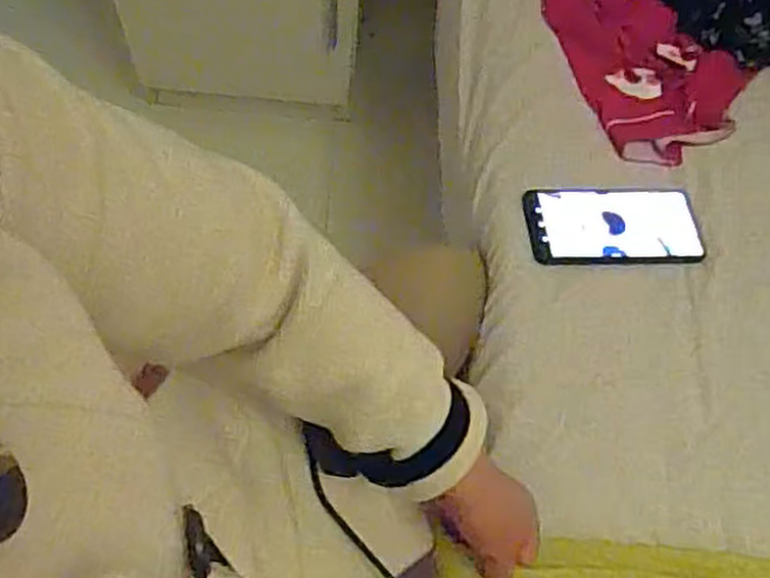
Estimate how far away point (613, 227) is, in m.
0.708
